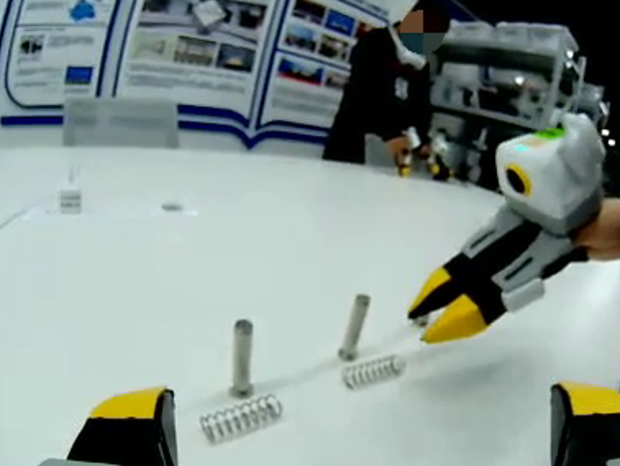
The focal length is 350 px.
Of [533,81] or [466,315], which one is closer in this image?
[466,315]

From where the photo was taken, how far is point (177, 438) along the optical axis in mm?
172

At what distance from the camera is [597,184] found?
18.5cm

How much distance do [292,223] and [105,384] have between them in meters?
0.413

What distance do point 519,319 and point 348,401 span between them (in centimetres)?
28.1

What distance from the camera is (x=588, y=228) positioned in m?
0.200

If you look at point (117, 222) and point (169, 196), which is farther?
point (169, 196)

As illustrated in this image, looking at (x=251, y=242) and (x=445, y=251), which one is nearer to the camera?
(x=251, y=242)

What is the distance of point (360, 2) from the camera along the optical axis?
7.641 feet

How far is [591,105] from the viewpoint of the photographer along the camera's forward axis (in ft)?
7.455

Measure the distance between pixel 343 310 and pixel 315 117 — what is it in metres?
2.445

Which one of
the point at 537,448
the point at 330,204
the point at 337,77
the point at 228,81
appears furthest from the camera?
the point at 337,77

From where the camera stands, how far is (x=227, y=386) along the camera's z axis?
0.733ft

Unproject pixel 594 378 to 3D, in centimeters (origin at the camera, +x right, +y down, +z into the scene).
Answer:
(30.1, 16.3, 25.8)

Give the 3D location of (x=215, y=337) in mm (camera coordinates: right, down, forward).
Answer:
(-80, 85, 272)

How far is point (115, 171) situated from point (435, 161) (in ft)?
4.423

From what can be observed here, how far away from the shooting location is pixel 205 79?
2029mm

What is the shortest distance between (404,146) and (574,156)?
1.275 metres

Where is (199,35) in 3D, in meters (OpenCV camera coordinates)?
(-0.741, -1.230, 1.869)

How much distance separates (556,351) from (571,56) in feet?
8.672

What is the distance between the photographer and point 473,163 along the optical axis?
2263 millimetres

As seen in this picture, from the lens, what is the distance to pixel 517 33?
6.380 feet

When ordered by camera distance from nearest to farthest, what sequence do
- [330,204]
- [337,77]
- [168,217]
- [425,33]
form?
[168,217] → [330,204] → [425,33] → [337,77]
